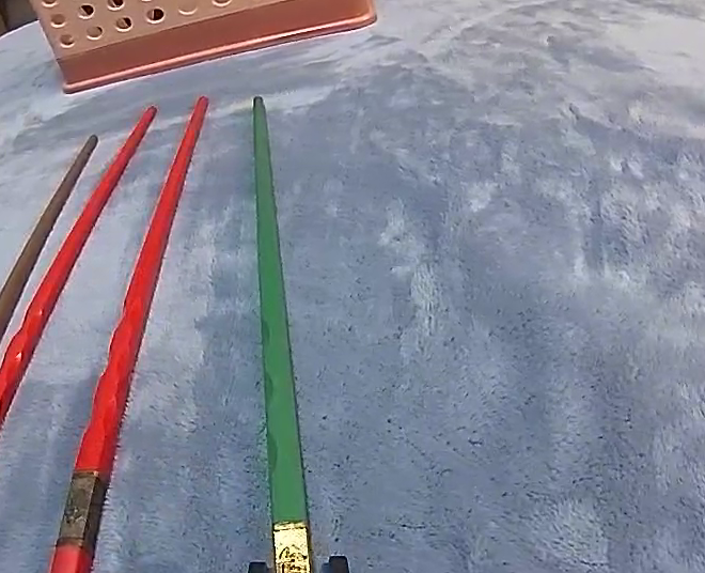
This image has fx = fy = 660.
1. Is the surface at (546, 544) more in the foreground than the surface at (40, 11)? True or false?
True.
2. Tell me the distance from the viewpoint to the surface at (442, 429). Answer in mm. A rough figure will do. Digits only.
140
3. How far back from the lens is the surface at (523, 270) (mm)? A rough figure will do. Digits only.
173
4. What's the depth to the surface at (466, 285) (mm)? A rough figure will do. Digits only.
172
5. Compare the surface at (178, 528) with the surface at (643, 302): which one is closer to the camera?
surface at (178, 528)
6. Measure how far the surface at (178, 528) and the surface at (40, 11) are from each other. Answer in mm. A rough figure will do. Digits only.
320
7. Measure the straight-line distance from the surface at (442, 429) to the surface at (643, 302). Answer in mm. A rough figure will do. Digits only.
65
